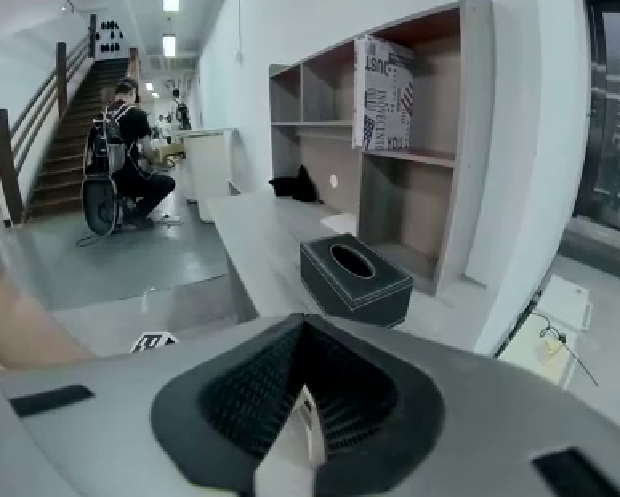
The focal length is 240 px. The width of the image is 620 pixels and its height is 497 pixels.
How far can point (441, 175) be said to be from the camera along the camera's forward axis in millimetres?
527

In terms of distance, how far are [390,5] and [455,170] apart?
0.541 meters

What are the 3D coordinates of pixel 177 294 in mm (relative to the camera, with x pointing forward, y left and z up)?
(1255, 728, -274)

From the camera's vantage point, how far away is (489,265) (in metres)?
0.498

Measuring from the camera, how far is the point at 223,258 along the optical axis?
1544mm

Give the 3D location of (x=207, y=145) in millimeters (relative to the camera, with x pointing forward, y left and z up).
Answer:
(1728, 836, 811)

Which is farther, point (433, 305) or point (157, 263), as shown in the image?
point (157, 263)

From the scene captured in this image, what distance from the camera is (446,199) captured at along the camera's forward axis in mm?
542

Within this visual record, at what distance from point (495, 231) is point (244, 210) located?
2.791ft

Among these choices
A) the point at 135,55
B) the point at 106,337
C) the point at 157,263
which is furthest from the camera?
the point at 135,55

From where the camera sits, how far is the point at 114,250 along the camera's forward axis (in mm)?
1554

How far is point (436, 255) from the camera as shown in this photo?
622mm

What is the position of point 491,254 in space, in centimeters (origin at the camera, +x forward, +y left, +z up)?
(48.7, -41.3, -2.8)

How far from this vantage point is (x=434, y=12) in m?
0.275

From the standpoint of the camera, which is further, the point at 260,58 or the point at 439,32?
the point at 260,58

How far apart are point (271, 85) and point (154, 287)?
4.072 feet

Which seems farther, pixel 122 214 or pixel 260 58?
pixel 122 214

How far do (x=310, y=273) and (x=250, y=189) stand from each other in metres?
1.818

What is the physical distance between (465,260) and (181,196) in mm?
3046

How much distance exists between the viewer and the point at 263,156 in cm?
163.7

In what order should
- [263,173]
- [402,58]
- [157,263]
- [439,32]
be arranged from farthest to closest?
1. [263,173]
2. [157,263]
3. [402,58]
4. [439,32]

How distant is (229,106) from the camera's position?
2.141 meters

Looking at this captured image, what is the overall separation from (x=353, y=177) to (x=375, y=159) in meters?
0.235
